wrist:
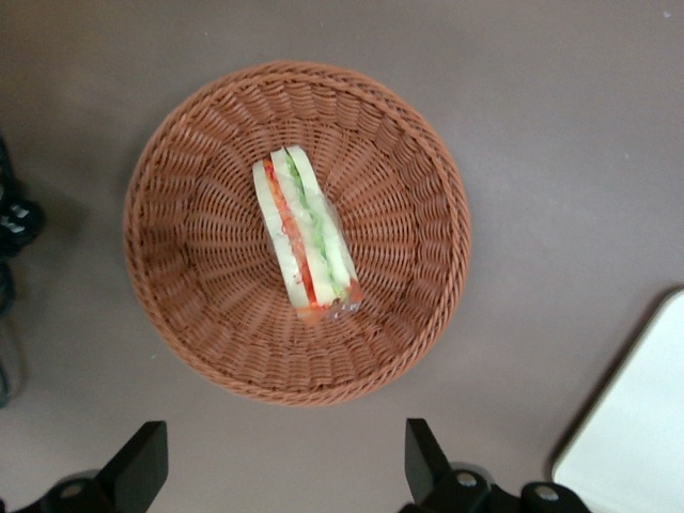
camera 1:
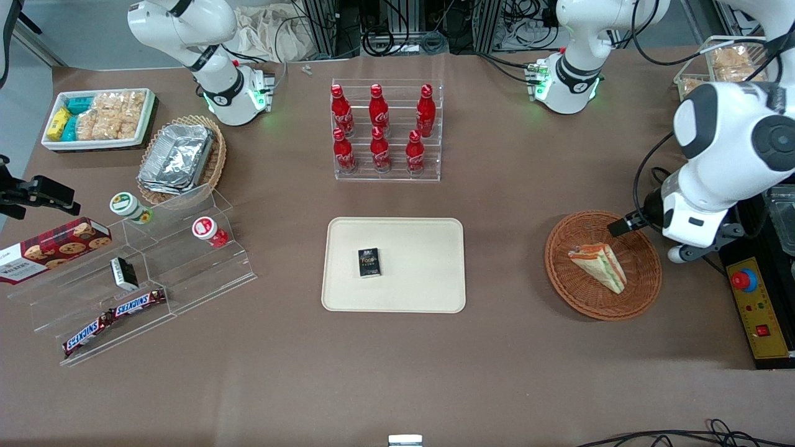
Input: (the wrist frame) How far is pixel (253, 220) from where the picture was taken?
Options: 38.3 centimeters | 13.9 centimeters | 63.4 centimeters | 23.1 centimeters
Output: 38.3 centimeters
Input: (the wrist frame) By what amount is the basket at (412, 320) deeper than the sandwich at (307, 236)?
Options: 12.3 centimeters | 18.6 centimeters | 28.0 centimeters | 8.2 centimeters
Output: 8.2 centimeters
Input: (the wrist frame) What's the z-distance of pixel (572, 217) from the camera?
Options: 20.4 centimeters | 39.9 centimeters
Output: 39.9 centimeters
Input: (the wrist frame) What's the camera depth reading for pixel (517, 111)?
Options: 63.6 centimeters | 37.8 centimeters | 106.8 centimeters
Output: 37.8 centimeters
